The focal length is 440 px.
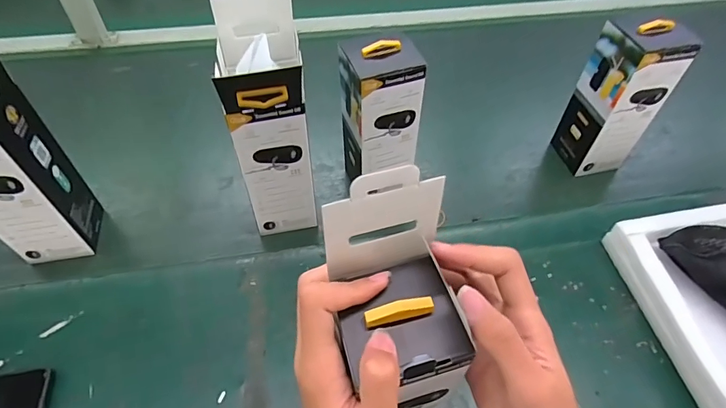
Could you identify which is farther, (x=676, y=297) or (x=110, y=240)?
(x=110, y=240)

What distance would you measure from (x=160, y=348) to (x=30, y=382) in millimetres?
116

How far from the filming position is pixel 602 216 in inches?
23.10

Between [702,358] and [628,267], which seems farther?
[628,267]

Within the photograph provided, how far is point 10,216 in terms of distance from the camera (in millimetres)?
466

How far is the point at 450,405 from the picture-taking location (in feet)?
1.37

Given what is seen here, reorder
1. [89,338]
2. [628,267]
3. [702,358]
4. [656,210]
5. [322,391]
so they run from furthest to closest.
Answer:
[656,210], [628,267], [89,338], [702,358], [322,391]

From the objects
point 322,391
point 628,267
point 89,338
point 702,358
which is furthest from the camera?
point 628,267

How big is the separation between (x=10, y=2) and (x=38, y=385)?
3.008 ft

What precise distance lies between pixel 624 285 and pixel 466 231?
0.19 metres

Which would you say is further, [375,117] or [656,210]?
[656,210]

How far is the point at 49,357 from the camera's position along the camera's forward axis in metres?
0.45

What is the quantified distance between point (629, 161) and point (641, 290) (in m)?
0.25

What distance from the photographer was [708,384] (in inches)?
16.26

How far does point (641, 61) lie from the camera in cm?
49.9

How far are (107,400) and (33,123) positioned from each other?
0.29 meters

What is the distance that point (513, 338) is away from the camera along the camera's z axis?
24.9 centimetres

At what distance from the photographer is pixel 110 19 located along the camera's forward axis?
41.79 inches

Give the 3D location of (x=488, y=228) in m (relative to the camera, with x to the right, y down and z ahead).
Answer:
(0.159, 0.031, 0.554)

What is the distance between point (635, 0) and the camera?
3.428 ft

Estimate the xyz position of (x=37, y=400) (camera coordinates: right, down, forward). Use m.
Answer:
(-0.305, 0.184, 0.411)

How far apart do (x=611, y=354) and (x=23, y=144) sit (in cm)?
63.7

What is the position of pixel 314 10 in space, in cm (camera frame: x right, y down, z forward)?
(-13.7, -54.5, 123.1)
